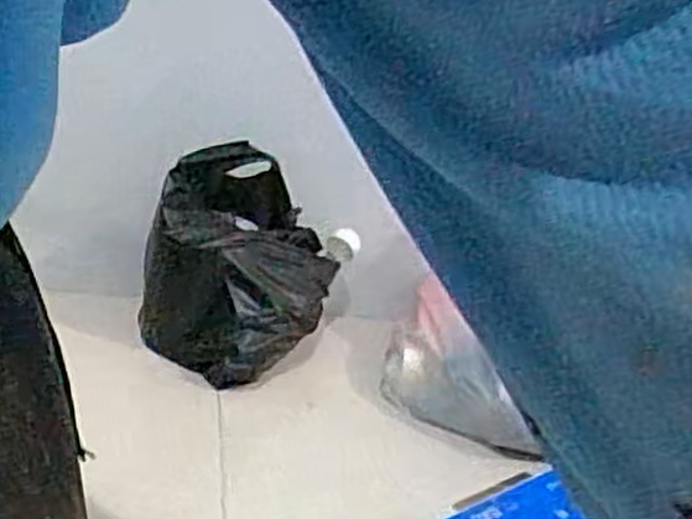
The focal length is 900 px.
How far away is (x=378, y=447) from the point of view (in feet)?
2.793

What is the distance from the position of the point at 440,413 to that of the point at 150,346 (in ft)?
0.917

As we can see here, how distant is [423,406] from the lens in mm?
833

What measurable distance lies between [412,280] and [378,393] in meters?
0.116

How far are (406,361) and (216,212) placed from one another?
0.749 feet

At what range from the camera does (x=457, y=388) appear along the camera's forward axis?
2.687 feet

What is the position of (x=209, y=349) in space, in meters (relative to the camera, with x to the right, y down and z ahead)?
(-0.129, 0.087, 0.849)

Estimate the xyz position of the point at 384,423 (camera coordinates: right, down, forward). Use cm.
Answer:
(3.4, 15.6, 87.4)

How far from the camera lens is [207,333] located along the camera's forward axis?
85.1 cm

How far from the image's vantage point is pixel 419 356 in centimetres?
85.2

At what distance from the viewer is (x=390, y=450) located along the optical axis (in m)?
0.846

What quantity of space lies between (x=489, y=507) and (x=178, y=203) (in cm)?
40.0

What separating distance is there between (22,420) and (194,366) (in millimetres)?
398

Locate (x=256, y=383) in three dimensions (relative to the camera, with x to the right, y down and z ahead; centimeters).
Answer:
(-8.9, 12.3, 89.1)

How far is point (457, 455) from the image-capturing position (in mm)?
817

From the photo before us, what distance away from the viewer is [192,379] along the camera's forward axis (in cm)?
84.1

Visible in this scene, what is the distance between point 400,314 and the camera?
36.63 inches

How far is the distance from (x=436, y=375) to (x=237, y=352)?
0.181 metres
